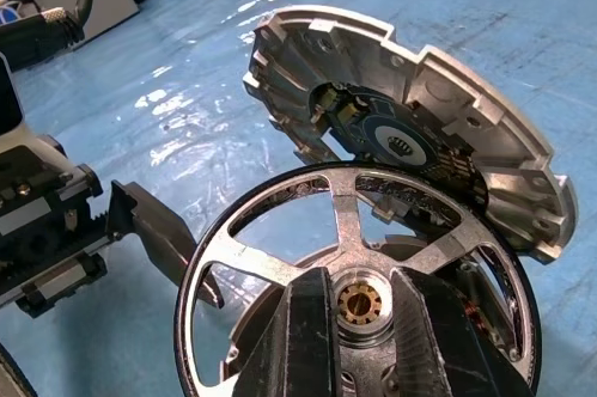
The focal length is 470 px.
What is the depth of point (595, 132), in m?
0.219
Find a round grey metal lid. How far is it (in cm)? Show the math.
Location: (329, 69)
Edges: (253, 54), (571, 187)
Size in the image = sqrt((571 - 253)**2 + (187 - 54)**2) = 345 px
True size ~ 8.4 cm
Depth = focal length * true size / size in the image = 470 * 8.4 / 345 = 11.4 cm
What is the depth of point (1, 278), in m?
0.182
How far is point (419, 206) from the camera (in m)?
0.119
